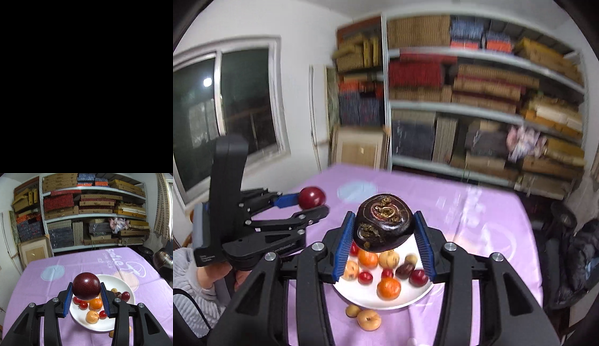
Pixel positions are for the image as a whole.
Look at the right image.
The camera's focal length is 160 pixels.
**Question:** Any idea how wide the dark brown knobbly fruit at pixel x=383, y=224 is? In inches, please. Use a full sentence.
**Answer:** To grasp the dark brown knobbly fruit at pixel x=383, y=224, the gripper must open about 1.8 in.

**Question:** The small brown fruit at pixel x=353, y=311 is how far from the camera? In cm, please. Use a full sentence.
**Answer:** The range from the camera to the small brown fruit at pixel x=353, y=311 is 22.5 cm.

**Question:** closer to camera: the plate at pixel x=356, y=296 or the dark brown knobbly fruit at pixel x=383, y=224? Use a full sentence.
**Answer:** Of the plate at pixel x=356, y=296 and the dark brown knobbly fruit at pixel x=383, y=224, the lower depth value goes to the dark brown knobbly fruit.

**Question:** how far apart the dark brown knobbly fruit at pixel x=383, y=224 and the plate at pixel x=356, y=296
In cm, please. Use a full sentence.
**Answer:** The distance of the dark brown knobbly fruit at pixel x=383, y=224 from the plate at pixel x=356, y=296 is about 27.1 cm.

